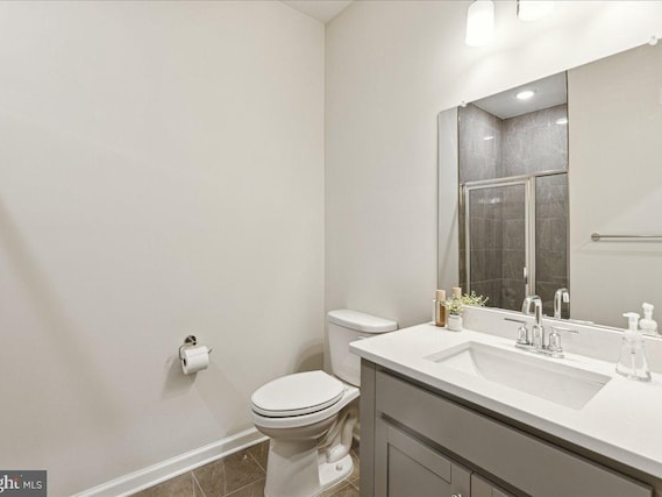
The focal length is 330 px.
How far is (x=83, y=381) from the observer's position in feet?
4.93

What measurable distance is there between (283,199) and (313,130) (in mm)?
538

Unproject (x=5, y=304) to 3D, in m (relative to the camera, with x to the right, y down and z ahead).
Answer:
(-1.30, 0.22, 1.36)

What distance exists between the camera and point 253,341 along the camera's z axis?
1.99 meters

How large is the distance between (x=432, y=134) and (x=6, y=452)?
7.45 ft

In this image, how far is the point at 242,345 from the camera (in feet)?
6.41

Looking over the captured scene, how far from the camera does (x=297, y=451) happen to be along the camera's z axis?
60.4 inches

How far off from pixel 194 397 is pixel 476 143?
1886 millimetres

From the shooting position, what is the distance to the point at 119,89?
1.56m

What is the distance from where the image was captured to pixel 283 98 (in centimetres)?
210

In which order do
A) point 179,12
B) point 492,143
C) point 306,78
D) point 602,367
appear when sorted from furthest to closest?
1. point 306,78
2. point 179,12
3. point 492,143
4. point 602,367

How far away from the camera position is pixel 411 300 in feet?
5.61

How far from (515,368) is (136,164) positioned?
1832 mm

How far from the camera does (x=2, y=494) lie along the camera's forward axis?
1.36 metres

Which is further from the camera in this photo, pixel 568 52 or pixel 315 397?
pixel 315 397

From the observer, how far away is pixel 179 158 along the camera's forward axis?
68.2 inches

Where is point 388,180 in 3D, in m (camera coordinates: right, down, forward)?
(0.32, -0.37, 1.83)

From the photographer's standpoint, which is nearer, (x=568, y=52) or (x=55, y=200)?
(x=568, y=52)

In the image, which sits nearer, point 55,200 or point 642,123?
point 642,123

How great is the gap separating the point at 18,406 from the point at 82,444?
0.31 metres

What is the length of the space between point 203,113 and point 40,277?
3.50 feet

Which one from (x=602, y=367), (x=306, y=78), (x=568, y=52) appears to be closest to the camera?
(x=602, y=367)

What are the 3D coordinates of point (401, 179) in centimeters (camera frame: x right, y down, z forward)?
(38, -36, 176)
